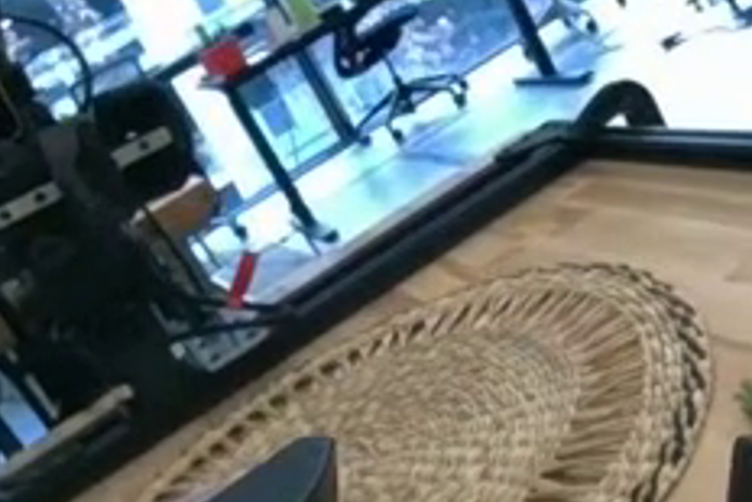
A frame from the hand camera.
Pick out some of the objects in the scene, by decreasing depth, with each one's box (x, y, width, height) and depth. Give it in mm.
- black office chair: [334, 0, 133, 146]; 4368 mm
- red container: [198, 39, 48, 39]; 4162 mm

